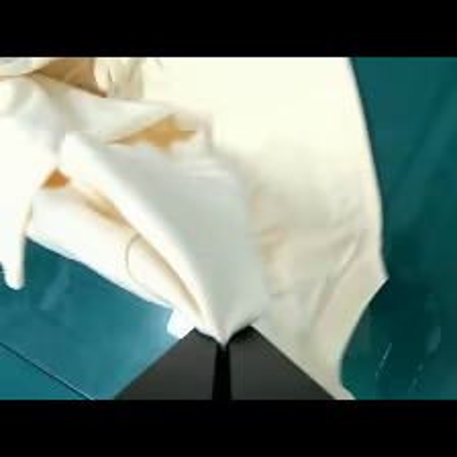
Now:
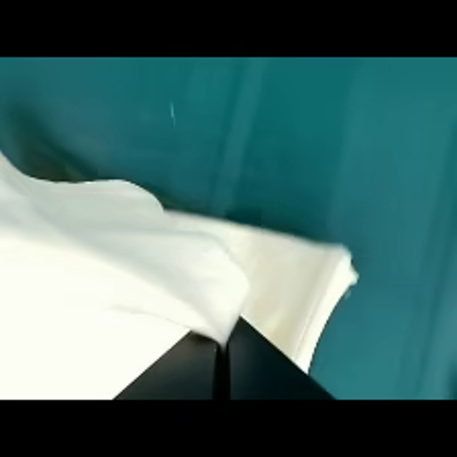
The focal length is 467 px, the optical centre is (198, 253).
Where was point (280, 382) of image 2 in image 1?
on the gripper
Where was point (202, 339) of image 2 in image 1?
on the gripper
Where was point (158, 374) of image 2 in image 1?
on the gripper
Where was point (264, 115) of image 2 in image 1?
out of view
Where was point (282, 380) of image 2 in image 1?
on the gripper
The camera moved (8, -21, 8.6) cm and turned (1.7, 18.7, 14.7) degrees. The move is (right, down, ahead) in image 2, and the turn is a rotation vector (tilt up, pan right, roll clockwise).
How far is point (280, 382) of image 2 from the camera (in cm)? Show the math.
Match in image 1: it moves with the camera, so can't triangulate
Estimated depth ≈ 10.9 cm
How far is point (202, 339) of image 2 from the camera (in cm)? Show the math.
Match in image 1: it moves with the camera, so can't triangulate
Estimated depth ≈ 13.7 cm
